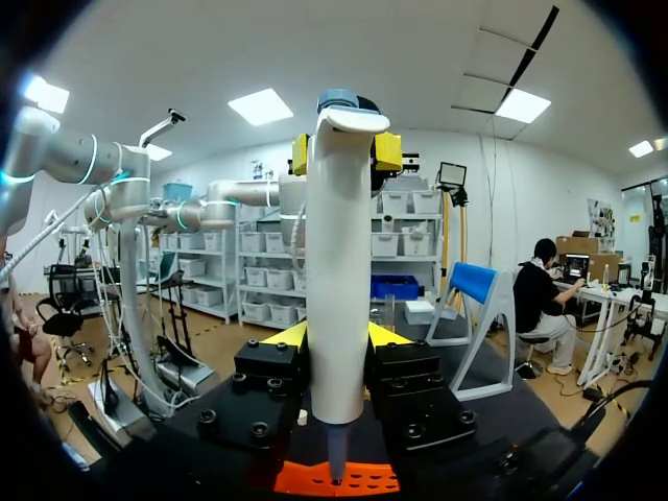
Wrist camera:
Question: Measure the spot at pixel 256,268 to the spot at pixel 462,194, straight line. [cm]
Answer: 247.7 cm

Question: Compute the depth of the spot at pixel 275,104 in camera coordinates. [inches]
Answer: 80.3 in

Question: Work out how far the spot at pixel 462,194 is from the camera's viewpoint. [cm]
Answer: 196.5 cm

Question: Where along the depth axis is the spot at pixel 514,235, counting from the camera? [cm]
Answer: 226.7 cm

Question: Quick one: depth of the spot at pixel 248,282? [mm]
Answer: 2575 mm

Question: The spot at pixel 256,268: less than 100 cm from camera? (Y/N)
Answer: N

